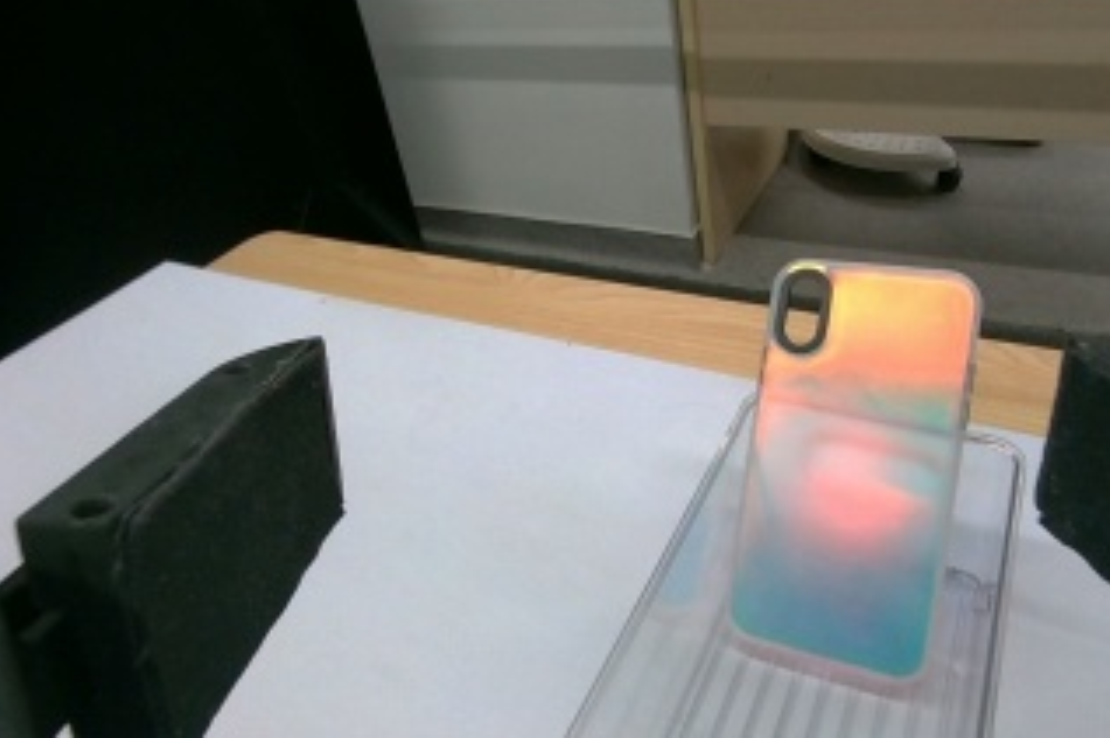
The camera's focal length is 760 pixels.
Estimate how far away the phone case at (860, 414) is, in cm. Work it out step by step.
Physical size ~ 14.7 cm
Opposite edges: (824, 671), (882, 266)
Apparent size = sqrt((882 - 824)**2 + (671 - 266)**2) = 409 px
Distance = focal length * physical size / apparent size = 760 * 14.7 / 409 = 27.3 cm
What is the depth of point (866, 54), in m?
1.286
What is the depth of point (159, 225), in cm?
138.4
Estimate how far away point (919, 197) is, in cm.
180.1
